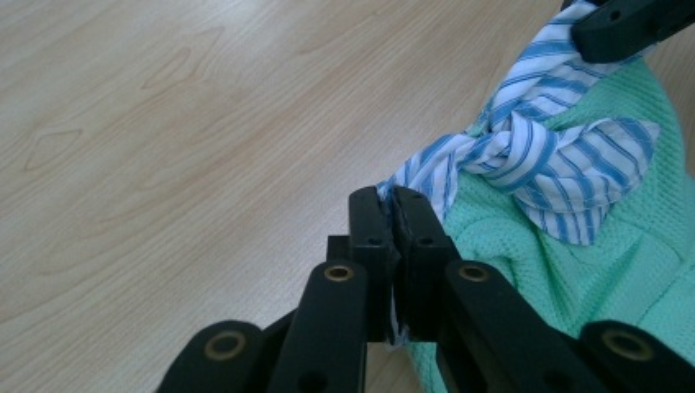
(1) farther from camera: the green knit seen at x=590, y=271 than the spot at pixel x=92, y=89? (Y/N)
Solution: N
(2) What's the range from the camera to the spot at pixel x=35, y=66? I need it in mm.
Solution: about 198 millimetres
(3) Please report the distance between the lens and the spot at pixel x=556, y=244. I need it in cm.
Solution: about 15.7 centimetres
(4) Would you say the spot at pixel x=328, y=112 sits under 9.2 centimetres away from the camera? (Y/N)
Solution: N
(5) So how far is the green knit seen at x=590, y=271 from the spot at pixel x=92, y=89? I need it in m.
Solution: about 0.268 metres
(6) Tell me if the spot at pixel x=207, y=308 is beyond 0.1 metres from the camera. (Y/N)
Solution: Y
